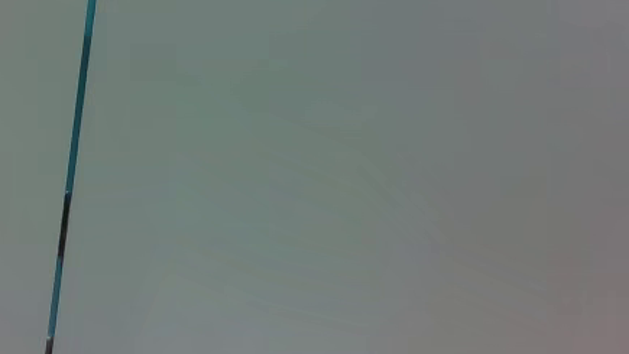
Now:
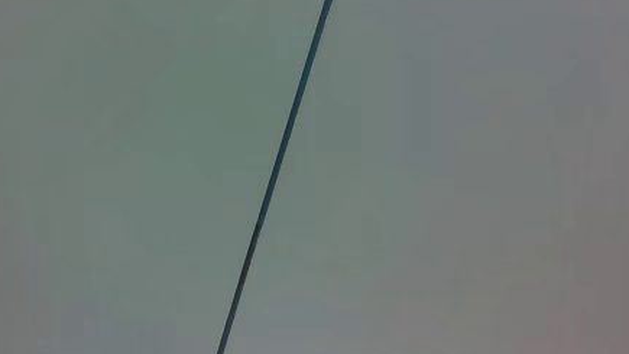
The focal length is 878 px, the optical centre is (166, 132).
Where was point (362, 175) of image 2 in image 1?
[166, 134]
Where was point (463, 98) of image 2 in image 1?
[257, 42]
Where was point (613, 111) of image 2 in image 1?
[412, 37]
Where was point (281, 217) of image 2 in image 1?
[89, 189]
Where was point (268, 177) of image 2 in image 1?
[67, 149]
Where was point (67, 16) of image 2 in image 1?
out of view
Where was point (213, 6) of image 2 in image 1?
out of view
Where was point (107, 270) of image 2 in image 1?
out of view
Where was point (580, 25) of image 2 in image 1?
out of view
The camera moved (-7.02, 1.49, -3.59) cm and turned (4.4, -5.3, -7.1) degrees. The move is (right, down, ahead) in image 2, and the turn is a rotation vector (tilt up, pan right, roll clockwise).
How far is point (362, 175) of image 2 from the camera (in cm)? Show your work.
Match in image 1: (166, 134)
Lens distortion: small
With the camera's turn undone = (166, 134) rotated by (-4.4, 5.3, 7.1) degrees = (243, 207)
Parallax in x = 243 - 362 = -119 px
Pixels from centre = 243 - 166 = 77 px
Depth = (focal length * move right - pixels from centre * move ahead) / parallax = (878 * (-7.02) - 77 * (-3.59)) / (-119) = (-6163.56 - (-276.43)) / (-119) = -5887.13 / (-119) = 49.5 cm
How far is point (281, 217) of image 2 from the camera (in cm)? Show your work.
Match in image 1: (89, 189)
Lens distortion: small
With the camera's turn undone = (89, 189) rotated by (-4.4, 5.3, 7.1) degrees = (159, 252)
Parallax in x = 159 - 281 = -122 px
Pixels from centre = 159 - 166 = -7 px
Depth = (focal length * move right - pixels from centre * move ahead) / parallax = (878 * (-7.02) - (-7) * (-3.59)) / (-122) = (-6163.56 - 25.13) / (-122) = -6188.69 / (-122) = 50.7 cm
